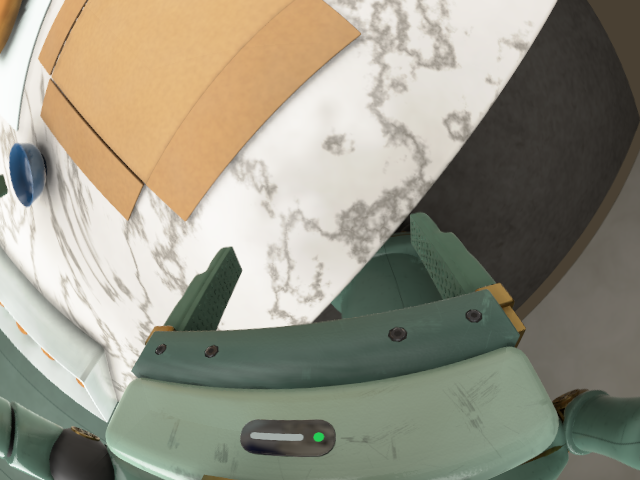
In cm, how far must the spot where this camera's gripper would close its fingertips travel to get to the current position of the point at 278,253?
6.8

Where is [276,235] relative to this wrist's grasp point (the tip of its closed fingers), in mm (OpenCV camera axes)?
(-36, -6, 49)

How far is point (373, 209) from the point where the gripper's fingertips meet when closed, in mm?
60

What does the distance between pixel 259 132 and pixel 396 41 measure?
0.12m

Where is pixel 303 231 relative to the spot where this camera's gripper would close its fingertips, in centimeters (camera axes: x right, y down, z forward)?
(-1.4, -0.9, 4.7)

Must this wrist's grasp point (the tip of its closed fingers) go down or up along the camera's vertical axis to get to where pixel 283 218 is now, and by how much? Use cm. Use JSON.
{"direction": "up", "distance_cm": 1.9}

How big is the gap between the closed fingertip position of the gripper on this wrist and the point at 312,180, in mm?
53

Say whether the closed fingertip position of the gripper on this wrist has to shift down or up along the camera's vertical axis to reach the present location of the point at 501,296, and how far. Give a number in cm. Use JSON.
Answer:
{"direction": "down", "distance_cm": 1.7}

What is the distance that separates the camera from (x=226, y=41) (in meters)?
0.13

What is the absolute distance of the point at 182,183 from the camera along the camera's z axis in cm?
17.4

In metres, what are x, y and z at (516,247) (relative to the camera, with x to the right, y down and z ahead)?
(1.066, 0.041, 1.074)

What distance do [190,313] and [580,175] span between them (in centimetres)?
176.1

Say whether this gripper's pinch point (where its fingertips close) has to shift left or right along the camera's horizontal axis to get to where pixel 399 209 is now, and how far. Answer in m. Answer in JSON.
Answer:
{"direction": "right", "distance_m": 0.061}

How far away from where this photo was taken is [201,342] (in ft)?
0.21

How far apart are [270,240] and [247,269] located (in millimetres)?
39

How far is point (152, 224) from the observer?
19.9 centimetres

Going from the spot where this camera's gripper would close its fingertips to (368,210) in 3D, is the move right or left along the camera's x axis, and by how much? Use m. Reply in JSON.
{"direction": "right", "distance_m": 0.037}

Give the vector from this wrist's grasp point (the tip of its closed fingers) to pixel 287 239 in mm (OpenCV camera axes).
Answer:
(-27, -3, 50)

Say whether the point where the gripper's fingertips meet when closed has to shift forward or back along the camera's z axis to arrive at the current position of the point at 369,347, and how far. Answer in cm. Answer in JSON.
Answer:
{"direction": "back", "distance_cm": 9.8}

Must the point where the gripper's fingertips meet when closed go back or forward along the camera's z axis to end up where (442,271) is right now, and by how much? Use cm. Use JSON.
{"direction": "back", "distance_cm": 5.4}
